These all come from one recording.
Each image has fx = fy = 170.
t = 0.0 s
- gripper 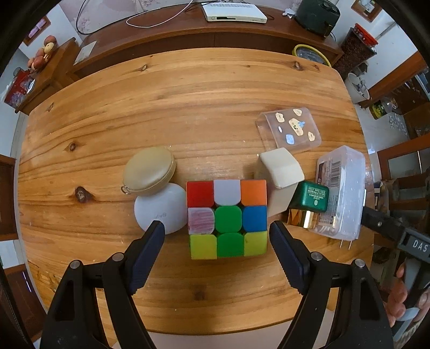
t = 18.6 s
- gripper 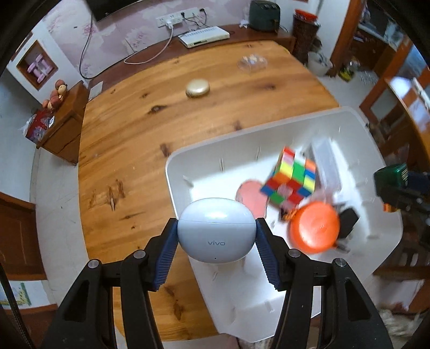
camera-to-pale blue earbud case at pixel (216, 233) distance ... 3.7 in.
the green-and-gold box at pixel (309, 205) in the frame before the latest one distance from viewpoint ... 4.9 in.
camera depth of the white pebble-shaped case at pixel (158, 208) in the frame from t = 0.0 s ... 5.2 in.
